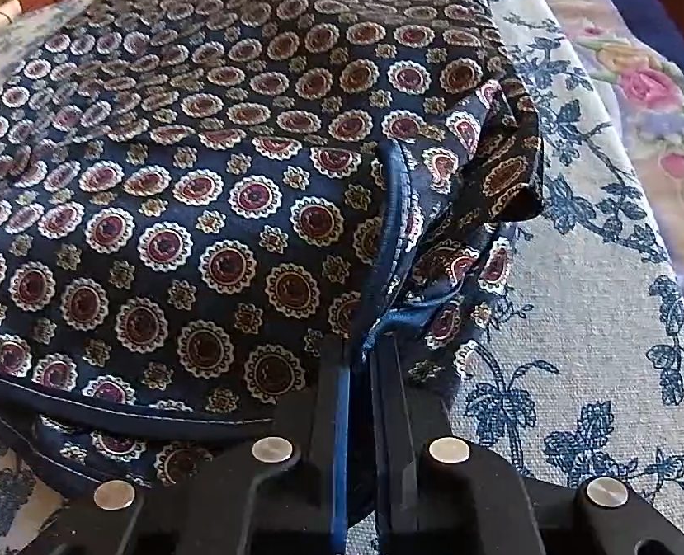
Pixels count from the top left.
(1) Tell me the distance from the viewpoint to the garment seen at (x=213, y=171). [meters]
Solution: ~0.164 m
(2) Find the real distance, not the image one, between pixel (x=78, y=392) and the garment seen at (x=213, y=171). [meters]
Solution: ~0.083 m
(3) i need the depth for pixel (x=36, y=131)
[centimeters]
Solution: ~21.7 cm
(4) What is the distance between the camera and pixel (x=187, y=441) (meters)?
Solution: ~0.126 m
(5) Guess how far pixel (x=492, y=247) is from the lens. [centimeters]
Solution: ~14.2 cm
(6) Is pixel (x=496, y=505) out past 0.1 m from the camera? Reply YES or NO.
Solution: NO
